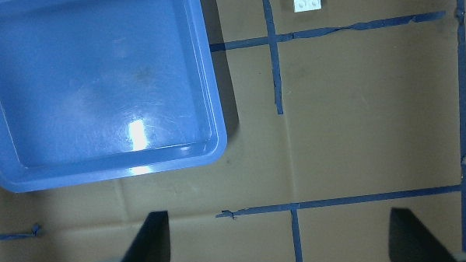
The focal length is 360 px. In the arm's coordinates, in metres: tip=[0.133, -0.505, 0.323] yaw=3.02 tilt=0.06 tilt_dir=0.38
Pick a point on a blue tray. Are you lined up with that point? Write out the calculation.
Blue tray: at (110, 96)
Going straight down, the gripper lands at: (272, 96)
Error right in the image ≈ -0.221 m
Error up in the image ≈ 0.003 m
Image right, in the arm's axes = (cos(yaw), sin(yaw)) = (cos(3.02), sin(3.02)) = (-0.993, 0.121)
Image up, in the arm's axes = (-sin(yaw), cos(yaw)) = (-0.121, -0.993)
Move = error right · image right + error up · image up = -0.221 · (-0.993, 0.121) + 0.003 · (-0.121, -0.993) = (0.219, -0.030) m
Goal = tip + move = (0.133, -0.505) + (0.219, -0.030) = (0.352, -0.535) m
Distance to move = √(0.219² + (-0.030)²) = 0.221 m
Lined up (within 0.02 m)? 0.221 ≥ 0.02, so no
